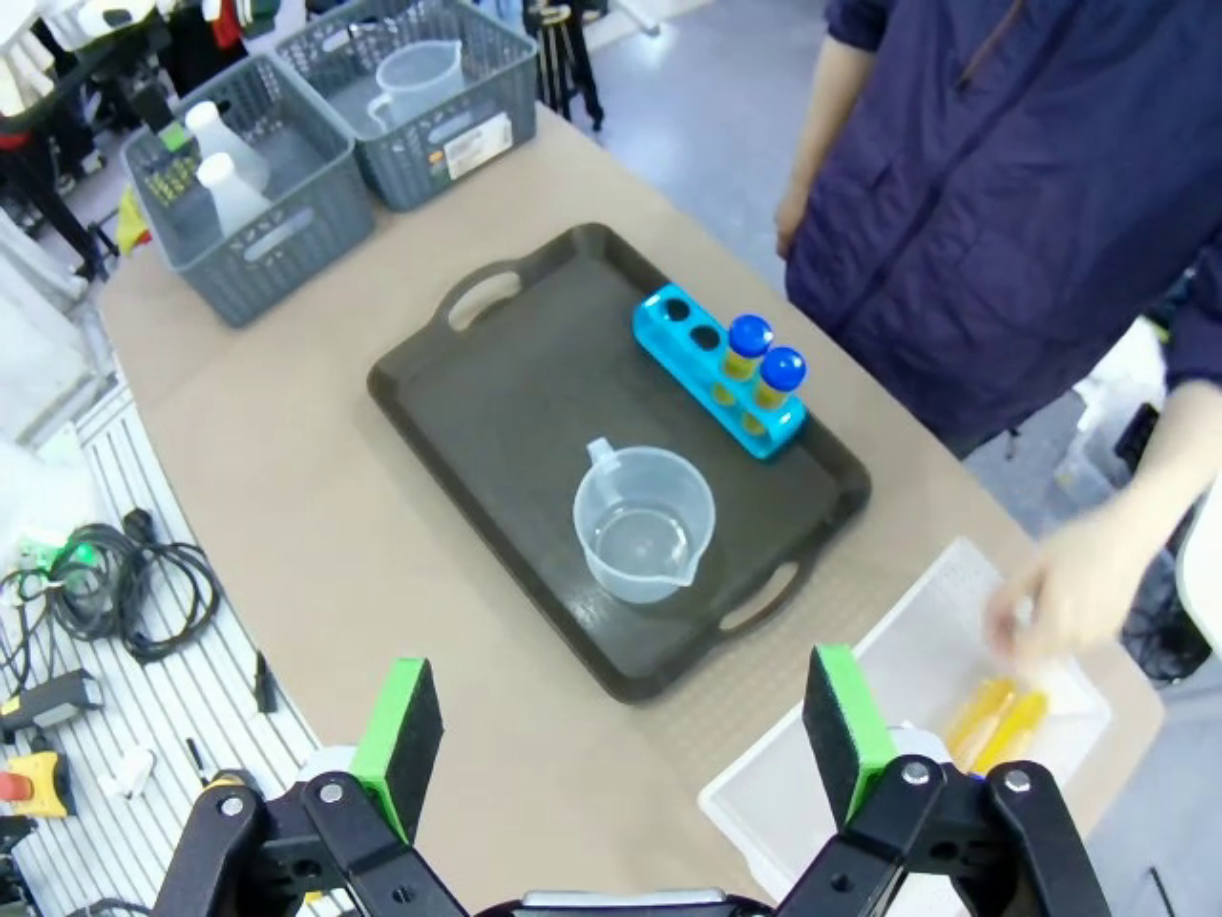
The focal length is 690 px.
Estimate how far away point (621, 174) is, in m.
0.731
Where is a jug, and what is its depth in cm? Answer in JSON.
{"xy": [642, 505], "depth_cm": 54.7}
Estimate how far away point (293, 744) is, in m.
0.646
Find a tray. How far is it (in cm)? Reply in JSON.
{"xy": [499, 402], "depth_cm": 62.5}
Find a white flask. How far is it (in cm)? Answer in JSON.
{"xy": [205, 125], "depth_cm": 61.7}
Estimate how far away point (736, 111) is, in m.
2.027
